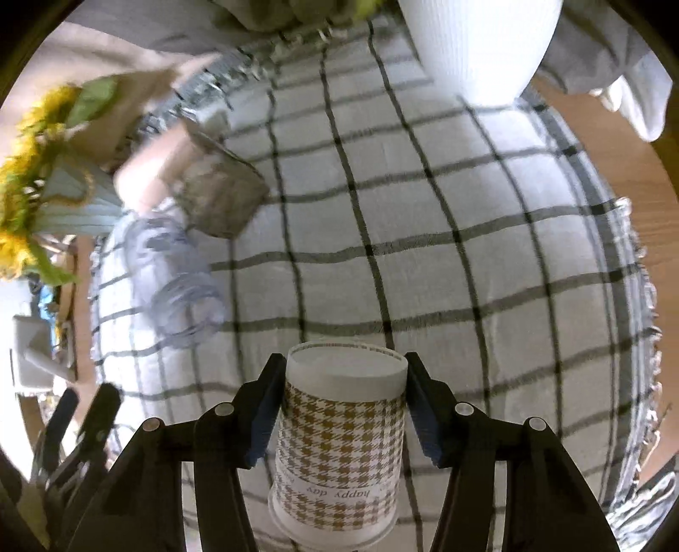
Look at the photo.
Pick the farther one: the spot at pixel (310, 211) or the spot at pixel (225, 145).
I'd go with the spot at pixel (225, 145).
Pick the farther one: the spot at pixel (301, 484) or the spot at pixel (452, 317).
I'd go with the spot at pixel (452, 317).
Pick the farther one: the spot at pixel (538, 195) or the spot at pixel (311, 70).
I'd go with the spot at pixel (311, 70).
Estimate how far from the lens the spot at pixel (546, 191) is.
Maybe 14.4 cm.
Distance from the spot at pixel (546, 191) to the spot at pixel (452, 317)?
approx 12.7 cm
